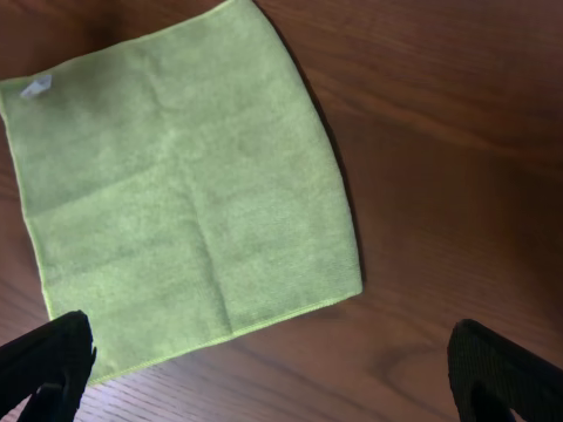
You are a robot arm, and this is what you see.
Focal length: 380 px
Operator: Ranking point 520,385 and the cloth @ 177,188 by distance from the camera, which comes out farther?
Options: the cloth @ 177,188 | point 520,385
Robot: the cloth @ 177,188
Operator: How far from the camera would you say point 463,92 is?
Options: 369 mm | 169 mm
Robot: 369 mm
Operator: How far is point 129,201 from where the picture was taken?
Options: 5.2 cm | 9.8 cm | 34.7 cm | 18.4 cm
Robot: 34.7 cm
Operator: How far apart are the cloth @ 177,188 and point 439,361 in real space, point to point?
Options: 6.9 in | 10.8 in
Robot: 10.8 in
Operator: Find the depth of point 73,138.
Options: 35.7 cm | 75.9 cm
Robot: 35.7 cm
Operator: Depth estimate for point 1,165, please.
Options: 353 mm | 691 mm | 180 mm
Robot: 353 mm
